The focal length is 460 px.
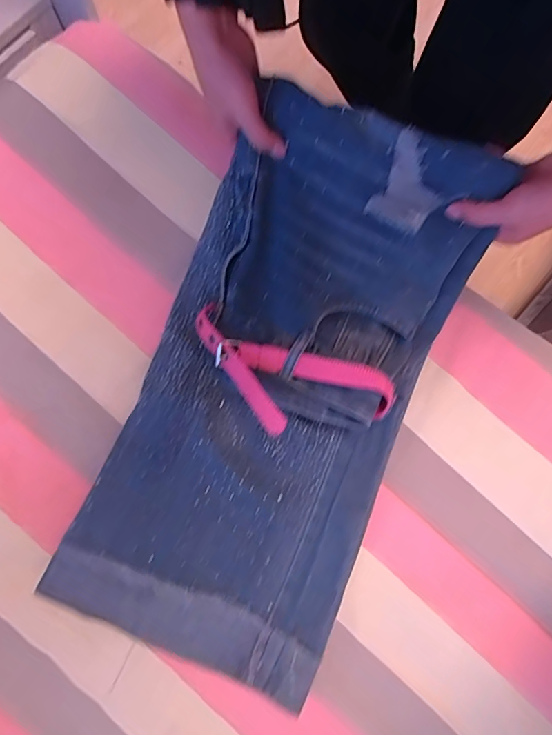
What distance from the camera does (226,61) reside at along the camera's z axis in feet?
1.380

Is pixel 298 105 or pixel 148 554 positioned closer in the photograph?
pixel 298 105

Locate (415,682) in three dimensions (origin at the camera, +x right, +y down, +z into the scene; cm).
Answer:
(15.6, 35.4, 51.6)

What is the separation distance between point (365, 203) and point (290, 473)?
1.015ft

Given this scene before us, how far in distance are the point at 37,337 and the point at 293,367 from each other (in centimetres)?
32.5

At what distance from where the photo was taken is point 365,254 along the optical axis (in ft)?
1.637

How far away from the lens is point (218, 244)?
53.4 cm

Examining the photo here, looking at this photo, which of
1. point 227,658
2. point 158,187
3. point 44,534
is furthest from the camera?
point 158,187

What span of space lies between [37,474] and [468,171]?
585mm

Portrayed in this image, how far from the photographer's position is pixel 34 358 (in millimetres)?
602

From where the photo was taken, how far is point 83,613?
19.07 inches

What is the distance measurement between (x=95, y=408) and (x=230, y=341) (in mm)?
242

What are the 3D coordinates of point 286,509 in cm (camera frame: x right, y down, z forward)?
(1.1, 16.3, 52.6)

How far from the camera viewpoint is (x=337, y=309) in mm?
512

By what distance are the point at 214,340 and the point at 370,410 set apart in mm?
183

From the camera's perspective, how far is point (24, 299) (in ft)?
1.874

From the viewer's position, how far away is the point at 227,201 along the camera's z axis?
51.5 centimetres

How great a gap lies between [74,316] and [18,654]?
1.267ft

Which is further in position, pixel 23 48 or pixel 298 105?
pixel 23 48

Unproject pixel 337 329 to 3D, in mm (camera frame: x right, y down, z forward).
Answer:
(69, -42, 512)

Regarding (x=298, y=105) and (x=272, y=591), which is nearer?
(x=298, y=105)

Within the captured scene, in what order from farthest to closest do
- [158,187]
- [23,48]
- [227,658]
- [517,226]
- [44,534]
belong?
[23,48] → [158,187] → [44,534] → [227,658] → [517,226]

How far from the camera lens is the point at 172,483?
52.5 cm
